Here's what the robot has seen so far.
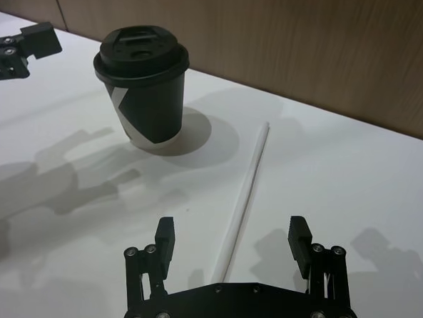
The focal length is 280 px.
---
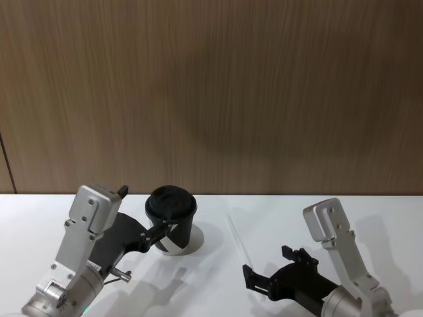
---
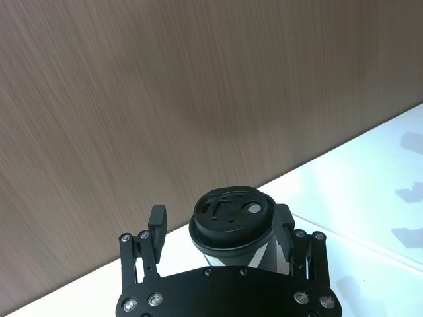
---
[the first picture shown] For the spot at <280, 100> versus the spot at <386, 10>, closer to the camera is the spot at <386, 10>.
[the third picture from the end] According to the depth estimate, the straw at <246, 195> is 11 inches from the camera.
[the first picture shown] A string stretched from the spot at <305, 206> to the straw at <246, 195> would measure 2 inches.
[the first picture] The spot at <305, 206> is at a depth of 10 inches.
